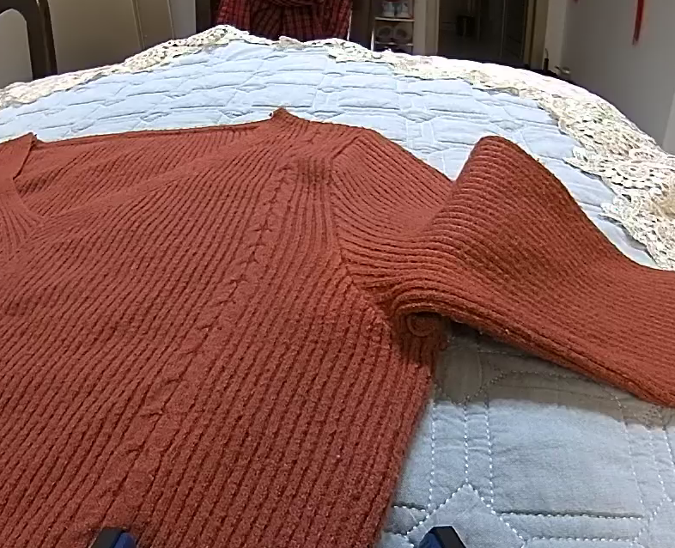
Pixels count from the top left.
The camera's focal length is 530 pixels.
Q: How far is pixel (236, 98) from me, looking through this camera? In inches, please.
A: Somewhere near 15.2 in.
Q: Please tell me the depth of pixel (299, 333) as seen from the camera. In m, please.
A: Roughly 0.156 m from the viewpoint.
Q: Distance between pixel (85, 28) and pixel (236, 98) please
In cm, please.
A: Just about 89.7 cm.
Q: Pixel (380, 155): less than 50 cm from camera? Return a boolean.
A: True
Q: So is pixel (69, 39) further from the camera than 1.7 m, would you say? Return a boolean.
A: False
